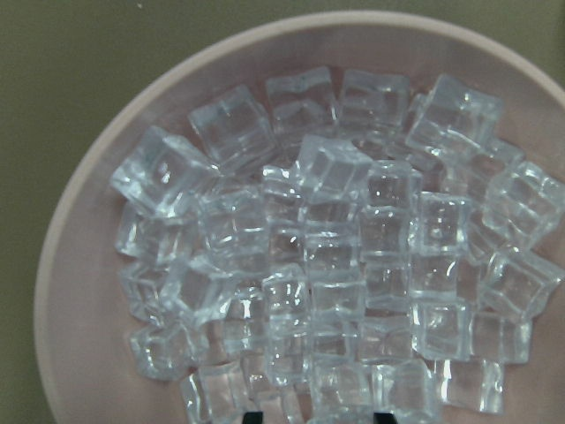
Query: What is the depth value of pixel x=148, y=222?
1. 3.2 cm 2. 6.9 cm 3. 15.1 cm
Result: 3. 15.1 cm
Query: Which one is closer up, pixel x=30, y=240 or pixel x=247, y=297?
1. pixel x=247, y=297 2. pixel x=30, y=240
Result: 1. pixel x=247, y=297
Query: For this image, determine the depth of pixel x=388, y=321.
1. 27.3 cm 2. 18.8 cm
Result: 2. 18.8 cm
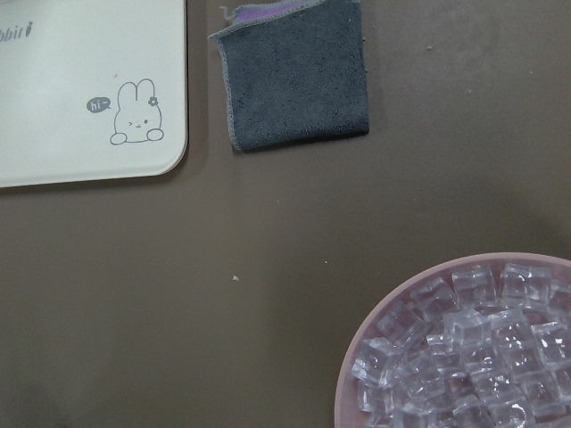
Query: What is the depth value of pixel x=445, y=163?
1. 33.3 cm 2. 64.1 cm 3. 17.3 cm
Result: 1. 33.3 cm
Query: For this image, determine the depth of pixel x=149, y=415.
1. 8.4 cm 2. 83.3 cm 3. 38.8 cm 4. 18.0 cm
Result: 3. 38.8 cm
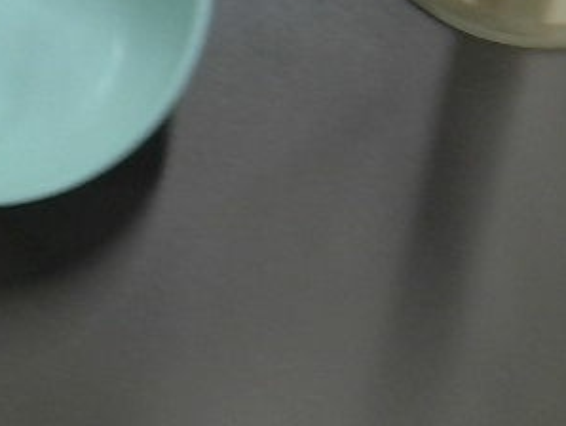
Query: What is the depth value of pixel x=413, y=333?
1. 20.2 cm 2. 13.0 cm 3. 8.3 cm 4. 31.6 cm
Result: 4. 31.6 cm
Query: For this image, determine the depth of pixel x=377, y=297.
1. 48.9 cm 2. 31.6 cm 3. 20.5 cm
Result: 2. 31.6 cm
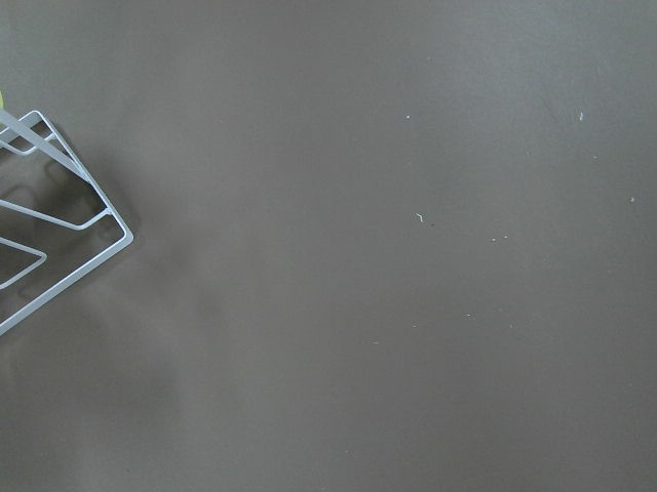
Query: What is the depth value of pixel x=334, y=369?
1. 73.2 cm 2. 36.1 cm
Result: 2. 36.1 cm
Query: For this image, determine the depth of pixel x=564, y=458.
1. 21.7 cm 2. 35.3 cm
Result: 2. 35.3 cm
